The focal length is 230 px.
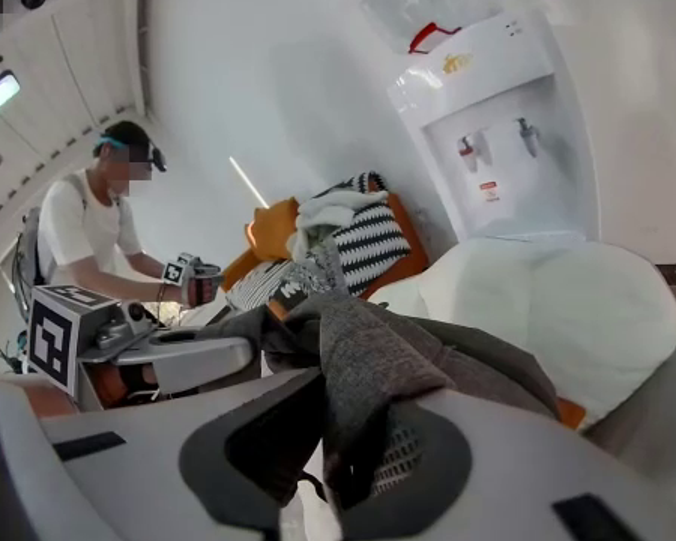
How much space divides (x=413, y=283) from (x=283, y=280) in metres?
0.363

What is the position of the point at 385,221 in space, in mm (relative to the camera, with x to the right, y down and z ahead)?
(163, -167, 760)

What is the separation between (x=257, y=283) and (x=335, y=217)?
0.978 metres

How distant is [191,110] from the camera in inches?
52.72

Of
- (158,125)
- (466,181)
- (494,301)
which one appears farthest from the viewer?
(158,125)

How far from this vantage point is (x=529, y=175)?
29.7cm

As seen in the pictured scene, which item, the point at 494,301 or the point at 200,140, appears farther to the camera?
the point at 200,140

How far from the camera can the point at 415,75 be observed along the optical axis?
0.285 meters

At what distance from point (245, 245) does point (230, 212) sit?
0.409 meters

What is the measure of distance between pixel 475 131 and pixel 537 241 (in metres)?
0.226

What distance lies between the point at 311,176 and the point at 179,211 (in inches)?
73.46

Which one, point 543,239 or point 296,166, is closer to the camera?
point 543,239

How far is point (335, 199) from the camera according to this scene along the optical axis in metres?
0.763

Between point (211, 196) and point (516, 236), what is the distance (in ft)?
8.728

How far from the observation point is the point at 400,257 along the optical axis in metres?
0.767

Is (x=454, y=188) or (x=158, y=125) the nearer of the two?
(x=454, y=188)

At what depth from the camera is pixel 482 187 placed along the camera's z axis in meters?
0.372

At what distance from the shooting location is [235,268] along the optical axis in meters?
1.914

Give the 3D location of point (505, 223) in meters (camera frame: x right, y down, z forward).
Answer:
(0.333, -0.089, 0.388)

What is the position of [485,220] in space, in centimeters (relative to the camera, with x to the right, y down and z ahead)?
(30.2, -9.9, 41.1)

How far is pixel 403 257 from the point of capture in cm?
79.6

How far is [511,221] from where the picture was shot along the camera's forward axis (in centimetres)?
37.7

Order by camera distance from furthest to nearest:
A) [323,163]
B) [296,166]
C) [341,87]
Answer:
[296,166]
[323,163]
[341,87]
